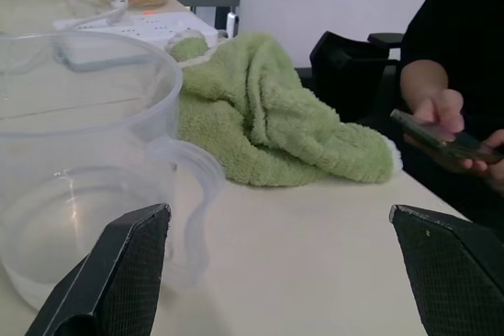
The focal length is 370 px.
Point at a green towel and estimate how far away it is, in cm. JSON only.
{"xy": [246, 109], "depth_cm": 26.6}
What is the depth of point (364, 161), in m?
0.268
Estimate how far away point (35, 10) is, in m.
0.451
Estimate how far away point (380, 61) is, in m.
0.808
